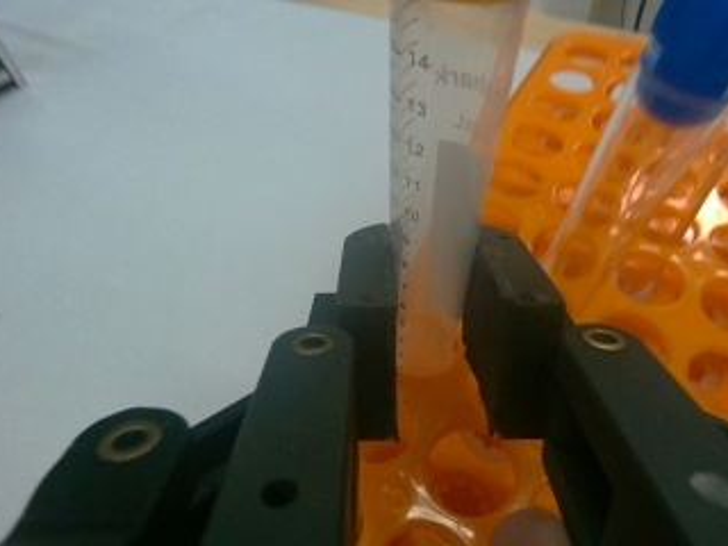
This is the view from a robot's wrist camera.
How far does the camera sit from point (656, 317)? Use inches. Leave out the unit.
4.6
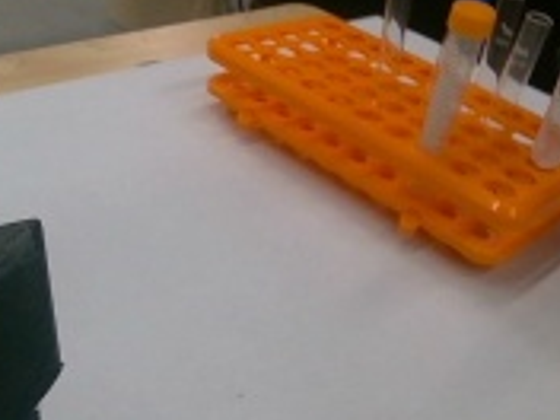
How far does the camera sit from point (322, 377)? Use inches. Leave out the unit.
11.7
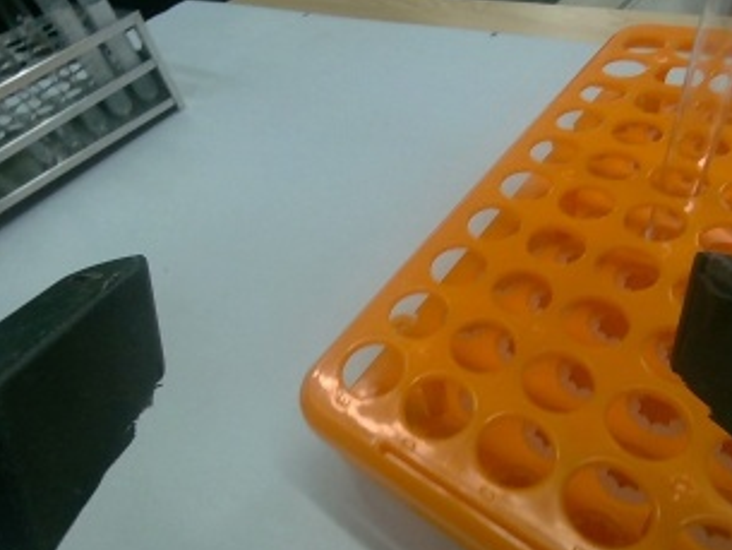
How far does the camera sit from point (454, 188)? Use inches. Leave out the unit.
10.6
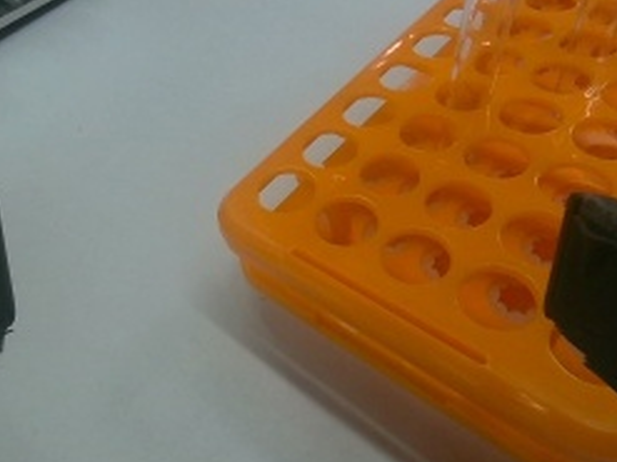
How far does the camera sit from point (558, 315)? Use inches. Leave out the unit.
3.5
